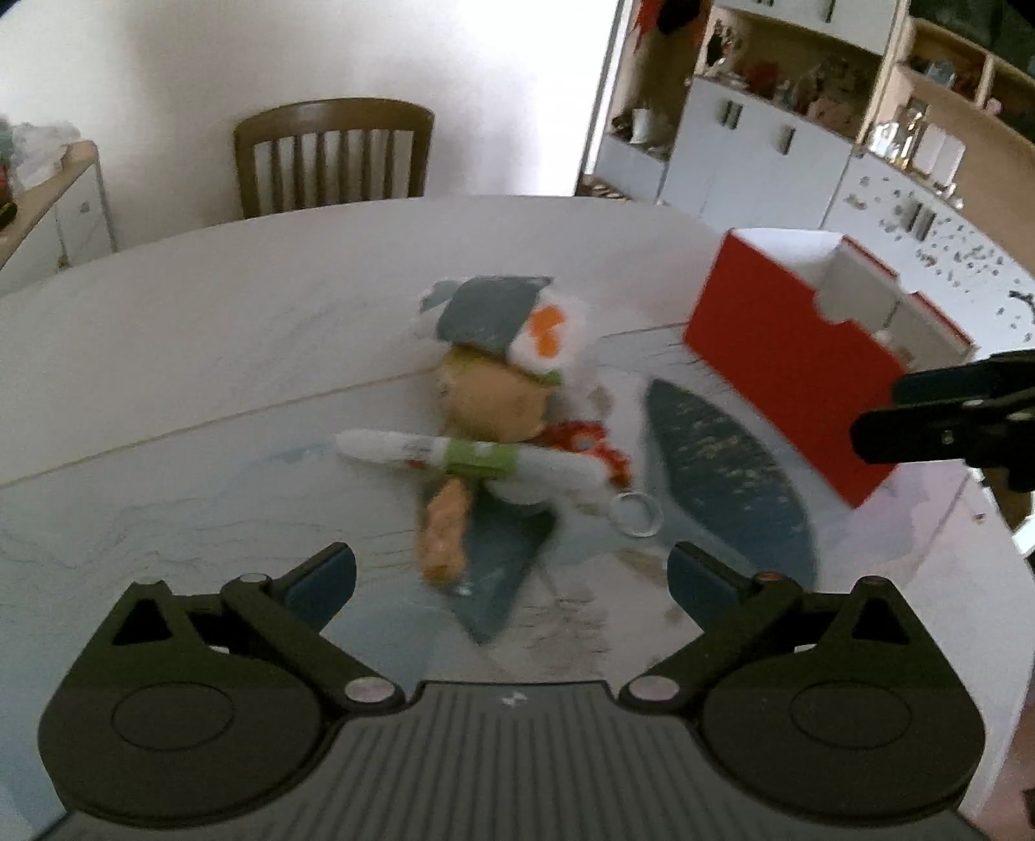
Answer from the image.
In this shot, the vertical image direction of the orange packet with respect to the red box located at (789, 369) is down.
Relative to the tan round toy, the red box located at (789, 369) is on the right in the image.
In this photo, the way the red box located at (789, 369) must go, left or right, to reach the orange packet is left.
Vertical direction of the tan round toy from the orange packet in the frame: up
